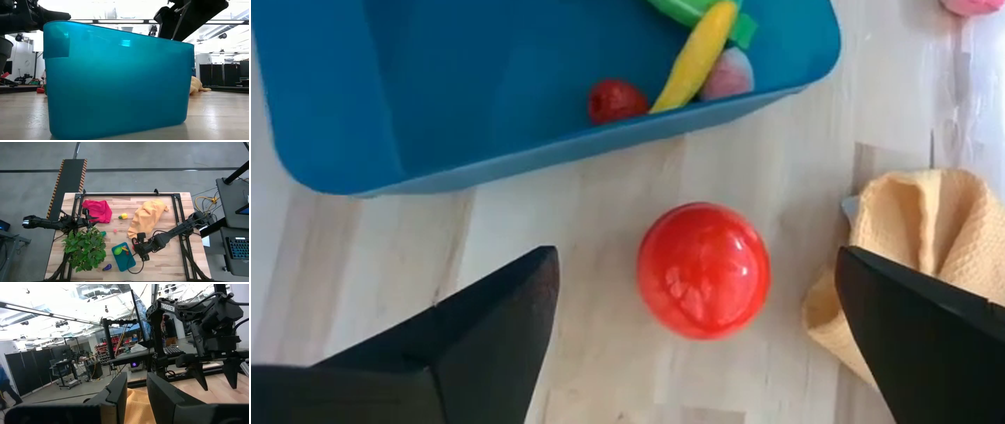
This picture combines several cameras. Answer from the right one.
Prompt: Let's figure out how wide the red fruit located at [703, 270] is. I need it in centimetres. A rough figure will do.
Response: 5 cm.

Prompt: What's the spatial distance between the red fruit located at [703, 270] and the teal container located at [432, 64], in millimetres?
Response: 150 mm.

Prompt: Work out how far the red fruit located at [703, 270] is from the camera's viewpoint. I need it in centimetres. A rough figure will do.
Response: 17 cm.

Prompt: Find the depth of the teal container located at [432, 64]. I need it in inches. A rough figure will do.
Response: 8 in.

